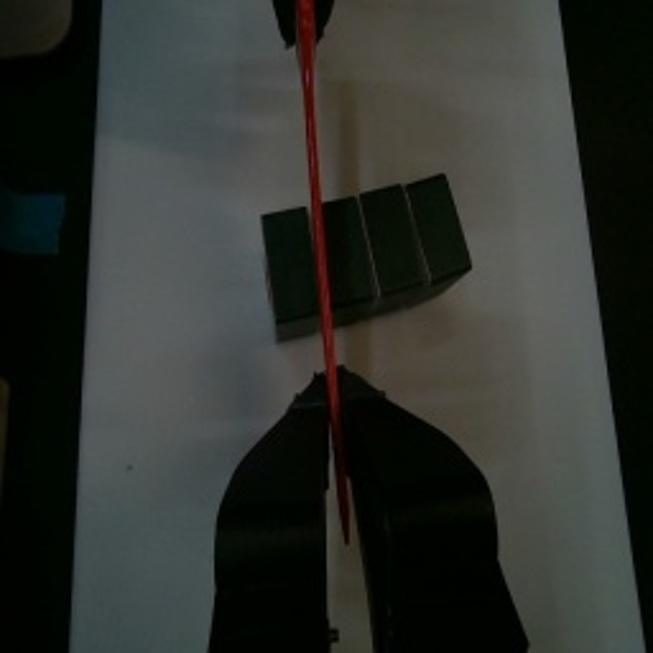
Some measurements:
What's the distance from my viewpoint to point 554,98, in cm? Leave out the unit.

22.0

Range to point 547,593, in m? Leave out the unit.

0.179

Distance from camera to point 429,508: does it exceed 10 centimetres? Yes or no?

No.

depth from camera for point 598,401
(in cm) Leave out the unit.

19.5

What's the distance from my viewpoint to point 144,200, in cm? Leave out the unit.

19.3

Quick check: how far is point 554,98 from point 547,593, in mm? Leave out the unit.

196

